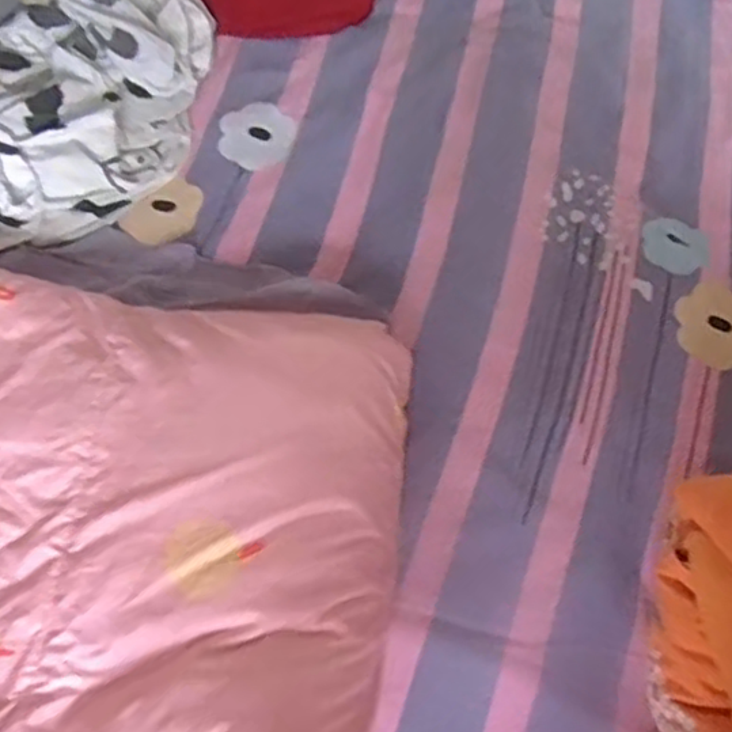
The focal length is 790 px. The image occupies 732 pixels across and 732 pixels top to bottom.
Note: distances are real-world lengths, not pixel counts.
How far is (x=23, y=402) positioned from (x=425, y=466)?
340mm

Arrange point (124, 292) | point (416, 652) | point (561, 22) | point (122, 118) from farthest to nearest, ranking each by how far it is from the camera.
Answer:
point (561, 22)
point (122, 118)
point (124, 292)
point (416, 652)

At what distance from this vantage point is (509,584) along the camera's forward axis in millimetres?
665

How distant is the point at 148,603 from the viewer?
21.95 inches

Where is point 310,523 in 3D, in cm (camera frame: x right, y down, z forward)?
(-4.3, 12.1, 60.0)

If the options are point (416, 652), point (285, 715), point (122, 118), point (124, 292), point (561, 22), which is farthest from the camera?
point (561, 22)

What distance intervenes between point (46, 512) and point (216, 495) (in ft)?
0.43

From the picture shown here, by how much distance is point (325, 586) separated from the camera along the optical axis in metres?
0.59

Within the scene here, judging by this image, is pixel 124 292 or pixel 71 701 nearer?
pixel 71 701

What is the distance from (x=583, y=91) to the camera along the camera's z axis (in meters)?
0.91

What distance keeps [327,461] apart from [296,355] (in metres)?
0.10

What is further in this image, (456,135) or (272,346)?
(456,135)

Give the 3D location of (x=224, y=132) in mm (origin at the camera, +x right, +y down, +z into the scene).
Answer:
(-150, -246, 854)

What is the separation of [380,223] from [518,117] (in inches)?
8.21

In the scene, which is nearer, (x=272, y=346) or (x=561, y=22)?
(x=272, y=346)

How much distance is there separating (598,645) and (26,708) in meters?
0.44

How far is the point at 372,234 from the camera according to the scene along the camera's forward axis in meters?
0.79

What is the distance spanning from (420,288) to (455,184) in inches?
5.00

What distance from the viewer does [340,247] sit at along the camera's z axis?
2.604 ft

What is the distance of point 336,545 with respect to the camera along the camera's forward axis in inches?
23.72

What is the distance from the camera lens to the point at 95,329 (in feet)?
2.21

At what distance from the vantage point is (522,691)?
2.060 ft

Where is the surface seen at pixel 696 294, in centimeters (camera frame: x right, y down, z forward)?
(33.0, -7.1, 80.1)
